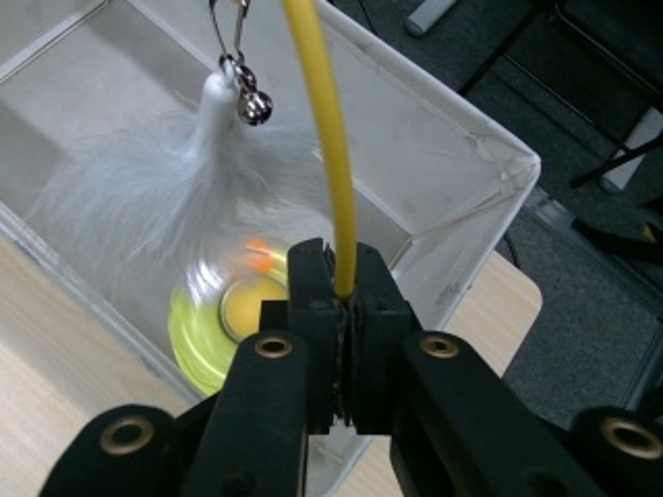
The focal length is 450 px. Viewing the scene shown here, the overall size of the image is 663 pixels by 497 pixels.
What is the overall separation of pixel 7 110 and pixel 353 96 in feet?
1.169

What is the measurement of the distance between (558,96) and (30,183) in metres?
1.459

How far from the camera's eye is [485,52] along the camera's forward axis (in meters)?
1.461

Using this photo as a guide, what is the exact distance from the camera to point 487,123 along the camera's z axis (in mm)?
335

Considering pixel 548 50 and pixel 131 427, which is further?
pixel 548 50

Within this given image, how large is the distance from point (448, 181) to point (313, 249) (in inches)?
12.13

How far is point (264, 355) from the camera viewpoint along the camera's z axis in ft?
0.236

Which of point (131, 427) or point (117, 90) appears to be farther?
point (117, 90)

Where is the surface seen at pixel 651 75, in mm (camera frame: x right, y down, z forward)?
(688, -374, 1036)

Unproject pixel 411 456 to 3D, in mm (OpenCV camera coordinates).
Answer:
(12, 32, 71)

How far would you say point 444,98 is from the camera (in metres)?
0.342

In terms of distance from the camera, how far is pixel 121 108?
1.528 ft

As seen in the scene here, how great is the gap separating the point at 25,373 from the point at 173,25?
39.9cm

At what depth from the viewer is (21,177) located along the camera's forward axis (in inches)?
16.62

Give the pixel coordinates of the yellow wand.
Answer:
(322, 133)

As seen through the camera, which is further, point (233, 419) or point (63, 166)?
point (63, 166)

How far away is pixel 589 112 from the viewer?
4.810 feet

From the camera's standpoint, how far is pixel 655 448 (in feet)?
0.189
